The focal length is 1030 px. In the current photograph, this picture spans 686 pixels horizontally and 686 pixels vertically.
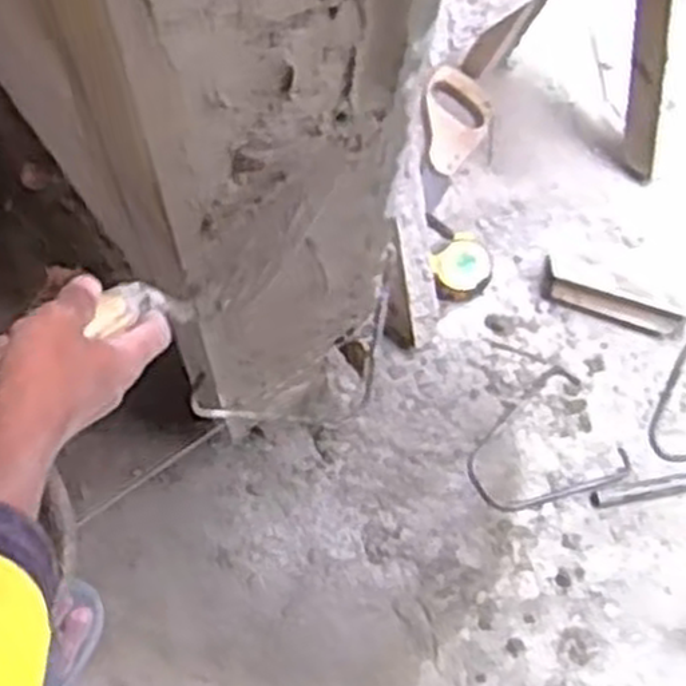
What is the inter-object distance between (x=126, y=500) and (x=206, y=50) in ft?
2.800

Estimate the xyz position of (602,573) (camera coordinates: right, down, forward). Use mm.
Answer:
(308, 276, 1251)

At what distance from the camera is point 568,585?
4.086 ft

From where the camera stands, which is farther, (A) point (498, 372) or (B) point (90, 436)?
(A) point (498, 372)

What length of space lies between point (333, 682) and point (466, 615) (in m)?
0.176

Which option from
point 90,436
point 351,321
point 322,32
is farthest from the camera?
point 90,436

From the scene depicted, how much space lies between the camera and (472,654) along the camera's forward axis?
1216mm

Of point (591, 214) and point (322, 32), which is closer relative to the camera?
point (322, 32)

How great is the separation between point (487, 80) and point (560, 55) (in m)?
0.104

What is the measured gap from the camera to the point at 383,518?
127.0 cm

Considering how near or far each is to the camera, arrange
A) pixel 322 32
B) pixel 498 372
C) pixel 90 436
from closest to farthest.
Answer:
pixel 322 32 → pixel 90 436 → pixel 498 372

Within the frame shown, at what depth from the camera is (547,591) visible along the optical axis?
1242 millimetres

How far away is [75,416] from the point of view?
52.1 cm

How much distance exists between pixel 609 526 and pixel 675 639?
14.9 centimetres

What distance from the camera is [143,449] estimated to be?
1.195 m

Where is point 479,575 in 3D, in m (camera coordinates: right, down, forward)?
(0.163, 0.280, 1.245)

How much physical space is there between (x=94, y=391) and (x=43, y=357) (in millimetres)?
36

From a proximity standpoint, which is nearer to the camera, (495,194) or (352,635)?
(352,635)

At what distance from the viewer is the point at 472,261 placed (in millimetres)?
1328

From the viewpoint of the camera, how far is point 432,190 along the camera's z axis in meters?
1.394

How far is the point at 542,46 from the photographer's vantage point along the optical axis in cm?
142.6

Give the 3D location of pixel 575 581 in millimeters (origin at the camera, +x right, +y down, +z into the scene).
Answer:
(276, 285, 1248)

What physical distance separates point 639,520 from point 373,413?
1.130ft
